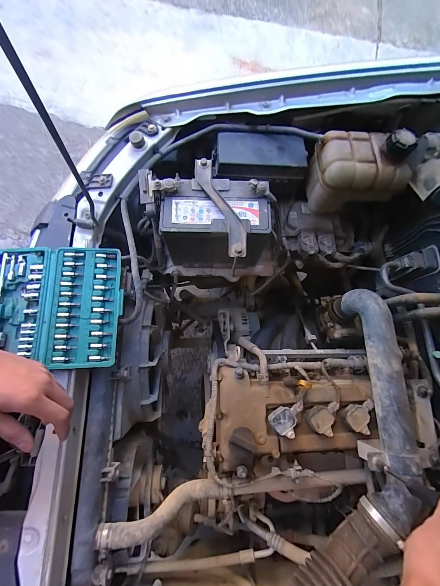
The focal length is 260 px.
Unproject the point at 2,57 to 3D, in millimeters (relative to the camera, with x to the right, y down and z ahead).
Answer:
(-1144, -1233, 1376)

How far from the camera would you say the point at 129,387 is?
1.785ft

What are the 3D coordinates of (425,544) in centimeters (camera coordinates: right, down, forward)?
(22.4, 27.5, 28.5)

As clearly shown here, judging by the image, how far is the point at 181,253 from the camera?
2.077ft

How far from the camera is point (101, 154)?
588 millimetres

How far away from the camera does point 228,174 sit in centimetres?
60.6

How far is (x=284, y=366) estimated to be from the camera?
60.3cm

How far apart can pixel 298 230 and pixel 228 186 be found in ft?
0.836

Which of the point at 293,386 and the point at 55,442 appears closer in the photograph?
the point at 55,442

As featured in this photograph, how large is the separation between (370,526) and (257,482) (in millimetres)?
207

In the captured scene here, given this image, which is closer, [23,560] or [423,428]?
[23,560]

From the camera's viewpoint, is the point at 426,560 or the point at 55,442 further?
the point at 55,442

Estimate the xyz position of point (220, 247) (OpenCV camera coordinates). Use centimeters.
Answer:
(-0.1, -10.3, 59.8)

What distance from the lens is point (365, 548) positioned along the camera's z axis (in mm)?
440

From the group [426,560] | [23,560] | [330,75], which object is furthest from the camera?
[330,75]

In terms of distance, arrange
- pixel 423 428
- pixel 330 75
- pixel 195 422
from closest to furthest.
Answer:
1. pixel 423 428
2. pixel 330 75
3. pixel 195 422

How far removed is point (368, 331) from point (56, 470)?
63.4 centimetres

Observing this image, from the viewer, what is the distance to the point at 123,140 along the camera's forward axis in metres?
0.598

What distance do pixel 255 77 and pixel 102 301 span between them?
0.564 m

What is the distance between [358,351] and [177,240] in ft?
1.698

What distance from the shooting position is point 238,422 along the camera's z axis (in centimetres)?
53.4

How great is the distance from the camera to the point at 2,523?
421mm

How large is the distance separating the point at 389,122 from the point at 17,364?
871 mm
